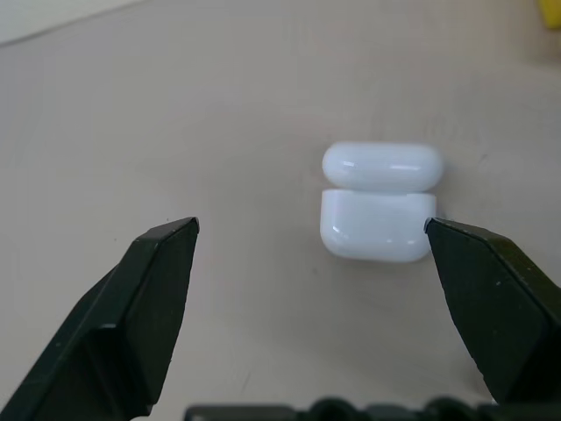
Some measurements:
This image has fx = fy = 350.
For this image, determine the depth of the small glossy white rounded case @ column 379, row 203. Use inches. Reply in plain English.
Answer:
I'd say 5.7 inches.
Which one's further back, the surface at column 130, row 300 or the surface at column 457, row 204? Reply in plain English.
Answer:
My answer is the surface at column 457, row 204.
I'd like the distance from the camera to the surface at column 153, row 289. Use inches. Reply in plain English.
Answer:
2.7 inches from the camera.
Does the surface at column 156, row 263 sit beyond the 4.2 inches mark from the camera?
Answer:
Nope.
